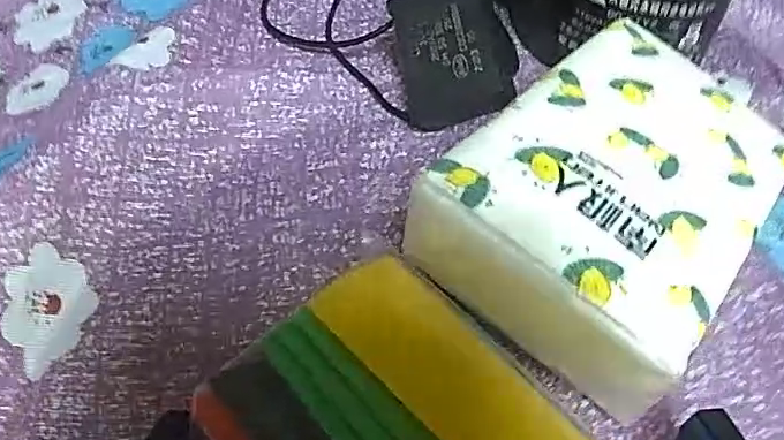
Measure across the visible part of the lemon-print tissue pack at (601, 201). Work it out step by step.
True size ≈ 4.9 cm
Endpoints: (493, 119), (724, 294)
Apparent size = √((724 − 493)² + (294 − 119)²) = 290 px
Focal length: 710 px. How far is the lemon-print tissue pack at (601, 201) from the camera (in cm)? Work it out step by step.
Depth = focal length × true size / apparent size = 710 × 4.9 / 290 = 12.0 cm
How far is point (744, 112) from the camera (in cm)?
14.1
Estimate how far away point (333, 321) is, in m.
0.109
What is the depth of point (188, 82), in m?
0.158
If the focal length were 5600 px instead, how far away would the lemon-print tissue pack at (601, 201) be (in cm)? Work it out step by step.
Depth = focal length × true size / apparent size = 5600 × 4.9 / 290 = 94.6 cm
